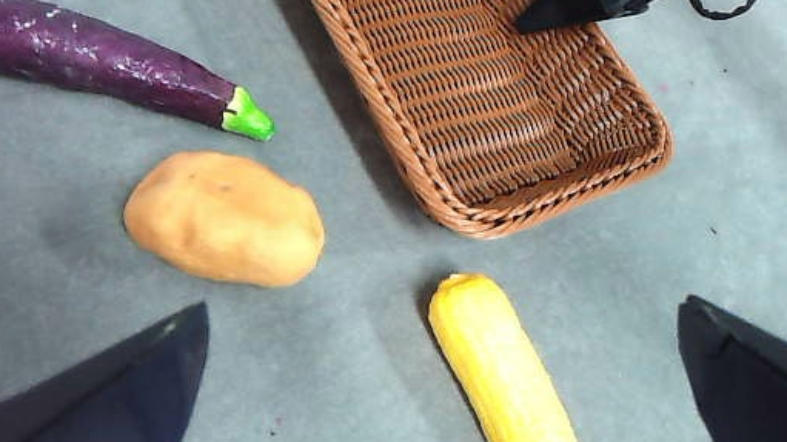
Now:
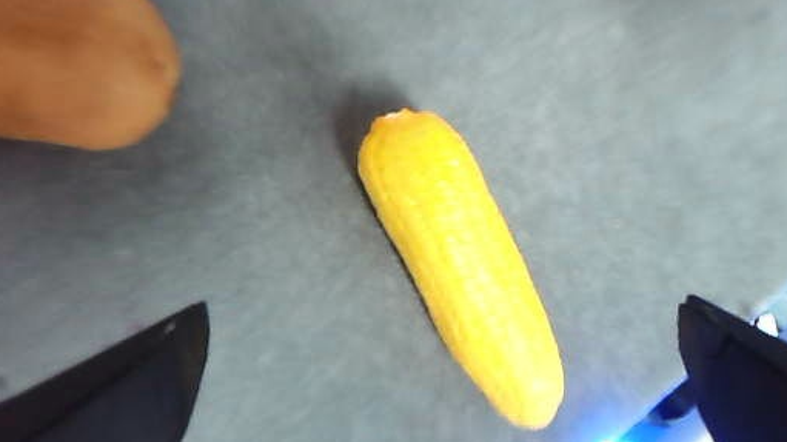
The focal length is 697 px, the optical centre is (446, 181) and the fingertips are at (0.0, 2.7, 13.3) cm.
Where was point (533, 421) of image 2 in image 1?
out of view
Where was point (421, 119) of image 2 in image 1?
[474, 278]
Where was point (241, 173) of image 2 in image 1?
[349, 317]
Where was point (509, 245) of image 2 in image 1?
[539, 367]
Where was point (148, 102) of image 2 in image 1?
[309, 255]
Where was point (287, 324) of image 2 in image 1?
[379, 427]
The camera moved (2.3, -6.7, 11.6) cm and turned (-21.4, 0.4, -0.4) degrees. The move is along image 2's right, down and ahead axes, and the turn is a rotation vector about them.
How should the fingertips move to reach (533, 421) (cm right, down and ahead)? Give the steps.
In image 1: out of view, so can't triangulate
Estimated depth ≈ 27.2 cm
Right of the camera = (x - centre x) · depth / focal length = (533 - 446) · 27.2 / 697 = 3.4 cm
Down from the camera = (y - centre y) · depth / focal length = (421 - 181) · 27.2 / 697 = 9.4 cm
Offset = (right, down, depth) - fingertips = (3.4, 9.4, 27.2) - (0.0, 2.7, 13.3) = (3.4, 6.7, 13.9) cm
Would the fingertips close on that exact spot? no
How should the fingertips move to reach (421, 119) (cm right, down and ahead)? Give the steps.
In image 1: (474, 278)
Lens distortion: small
Without the rotation = (474, 278) rotated by (21.4, -0.4, 0.4) degrees = (470, 14)
Parallax in y = 14 - 119 = -105 px
Pixels from centre = 14 - 181 = -167 px
Depth = (focal length · move down - pixels from centre · move ahead) / parallax = (697 · (-6.7) - (-167) · 11.6) / (-105) = (-4669.9 - (-1937.2)) / (-105) = -2732.7 / (-105) = 26.0 cm
Right of the camera = (x - centre x) · depth / focal length = (421 - 446) · 26.0 / 697 = -0.9 cm
Down from the camera = (y - centre y) · depth / focal length = (119 - 181) · 26.0 / 697 = -2.3 cm
Offset = (right, down, depth) - fingertips = (-0.9, -2.3, 26.0) - (0.0, 2.7, 13.3) = (-0.9, -5.0, 12.7) cm
Would the fingertips close on that exact spot? no
